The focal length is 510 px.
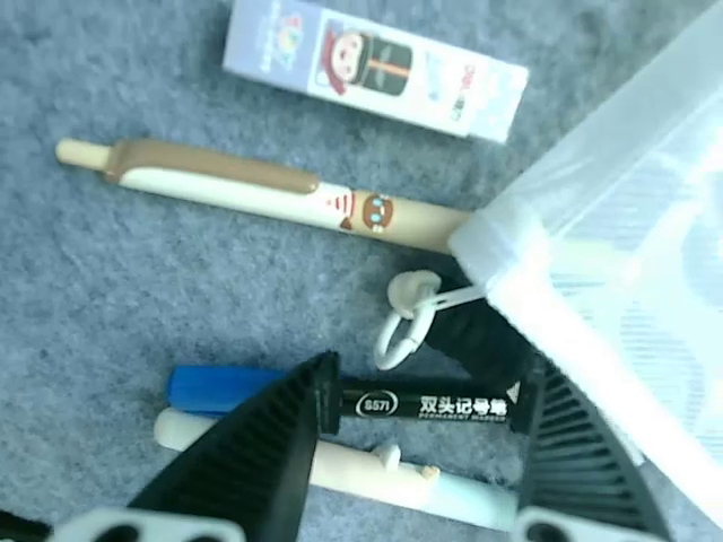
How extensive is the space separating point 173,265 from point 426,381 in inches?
2.95

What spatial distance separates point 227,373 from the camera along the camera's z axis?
0.14 m

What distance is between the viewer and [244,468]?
0.292ft

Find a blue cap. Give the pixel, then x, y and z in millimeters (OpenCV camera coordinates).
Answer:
[212, 388], at (-42, 31, 134)

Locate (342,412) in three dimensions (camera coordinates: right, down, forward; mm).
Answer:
(-9, 38, 136)

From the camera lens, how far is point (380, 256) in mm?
133

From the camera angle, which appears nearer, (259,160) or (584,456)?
(584,456)

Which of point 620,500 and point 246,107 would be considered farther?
point 246,107

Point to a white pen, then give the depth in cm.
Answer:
[340,468], 14.7 cm

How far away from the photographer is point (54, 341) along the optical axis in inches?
5.48

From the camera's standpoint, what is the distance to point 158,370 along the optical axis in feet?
0.47

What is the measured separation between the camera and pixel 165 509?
0.254 feet

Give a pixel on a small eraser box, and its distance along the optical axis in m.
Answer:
(373, 68), 0.102 m

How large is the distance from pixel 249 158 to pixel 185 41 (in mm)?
29

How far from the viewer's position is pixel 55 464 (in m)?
0.15

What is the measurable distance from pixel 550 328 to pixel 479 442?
0.06 m

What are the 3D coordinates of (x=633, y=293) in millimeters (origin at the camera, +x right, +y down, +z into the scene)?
(69, 6, 137)

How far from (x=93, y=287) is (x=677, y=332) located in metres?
0.16

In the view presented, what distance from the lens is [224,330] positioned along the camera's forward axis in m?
0.14

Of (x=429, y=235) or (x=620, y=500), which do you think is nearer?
(x=620, y=500)

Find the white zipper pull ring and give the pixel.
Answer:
(406, 313)

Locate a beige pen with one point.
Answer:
[261, 186]
